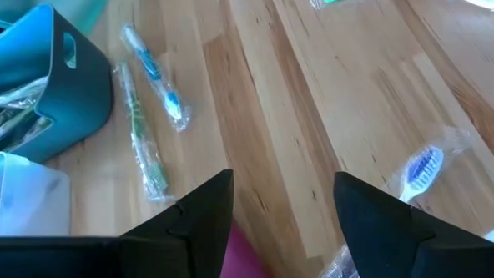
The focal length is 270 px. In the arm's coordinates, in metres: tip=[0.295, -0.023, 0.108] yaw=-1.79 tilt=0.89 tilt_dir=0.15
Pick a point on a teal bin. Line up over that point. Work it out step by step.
Teal bin: pixel (39, 49)
Where the gripper would land: (330, 224)
Offset right in the image ~ -0.321 m
Offset up in the image ~ 0.222 m
Image right, in the arm's axes = (cos(yaw), sin(yaw)) = (cos(-1.79), sin(-1.79)) = (-0.217, -0.976)
Image up, in the arm's axes = (-sin(yaw), cos(yaw)) = (0.976, -0.217)
Move = offset right * image right + offset up * image up = -0.321 * (-0.217, -0.976) + 0.222 * (0.976, -0.217) = (0.286, 0.265) m
Goal = tip + move = (0.295, -0.023) + (0.286, 0.265) = (0.581, 0.242) m
Length of the move = sqrt(0.286**2 + 0.265**2) = 0.390 m
Lined up before moving (within 0.02 m)? 0.390 >= 0.02, so no
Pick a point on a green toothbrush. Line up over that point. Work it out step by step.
Green toothbrush: pixel (154, 179)
Where the gripper would land: (330, 224)
Offset right in the image ~ -0.155 m
Offset up in the image ~ 0.049 m
Image right, in the arm's axes = (cos(yaw), sin(yaw)) = (cos(-1.79), sin(-1.79)) = (-0.217, -0.976)
Image up, in the arm's axes = (-sin(yaw), cos(yaw)) = (0.976, -0.217)
Move = offset right * image right + offset up * image up = -0.155 * (-0.217, -0.976) + 0.049 * (0.976, -0.217) = (0.081, 0.141) m
Goal = tip + move = (0.295, -0.023) + (0.081, 0.141) = (0.376, 0.118) m
Length of the move = sqrt(0.081**2 + 0.141**2) = 0.163 m
Lined up before moving (within 0.02 m)? 0.163 >= 0.02, so no
